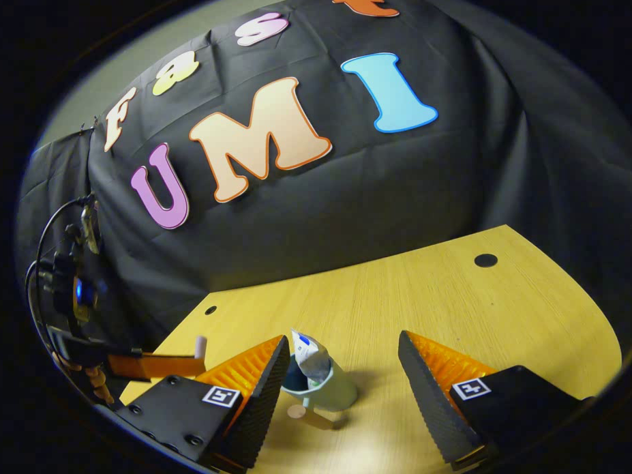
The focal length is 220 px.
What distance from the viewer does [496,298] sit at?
0.246 meters

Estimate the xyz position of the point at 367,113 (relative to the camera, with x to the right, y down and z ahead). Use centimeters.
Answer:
(11.8, -35.6, 46.0)

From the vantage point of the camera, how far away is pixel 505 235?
14.74 inches

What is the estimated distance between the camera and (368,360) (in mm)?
262

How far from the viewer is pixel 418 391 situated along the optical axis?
7.8 centimetres

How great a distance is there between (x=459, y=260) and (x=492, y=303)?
160 mm

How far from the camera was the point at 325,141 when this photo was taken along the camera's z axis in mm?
507

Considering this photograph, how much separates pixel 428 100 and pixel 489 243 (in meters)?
0.439

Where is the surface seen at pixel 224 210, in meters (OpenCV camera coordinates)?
(-0.281, -0.093, 0.624)

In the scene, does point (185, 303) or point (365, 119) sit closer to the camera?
point (365, 119)

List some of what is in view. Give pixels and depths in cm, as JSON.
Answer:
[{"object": "cup", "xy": [324, 389], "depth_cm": 16.8}]

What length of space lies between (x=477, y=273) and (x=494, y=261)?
55 millimetres

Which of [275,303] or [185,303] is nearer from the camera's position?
[275,303]

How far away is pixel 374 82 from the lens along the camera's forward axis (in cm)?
42.1

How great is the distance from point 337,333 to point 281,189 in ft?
1.385

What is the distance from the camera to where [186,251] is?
2.222ft

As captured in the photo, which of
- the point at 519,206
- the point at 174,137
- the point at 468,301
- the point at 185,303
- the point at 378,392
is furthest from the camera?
the point at 185,303

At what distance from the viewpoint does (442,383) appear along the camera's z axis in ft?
0.218
